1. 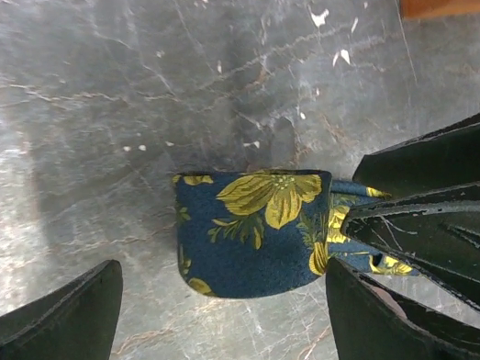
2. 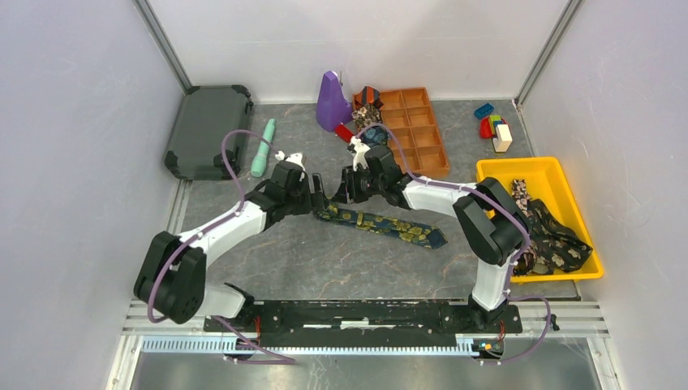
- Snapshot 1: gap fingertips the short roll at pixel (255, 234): 0.7 in
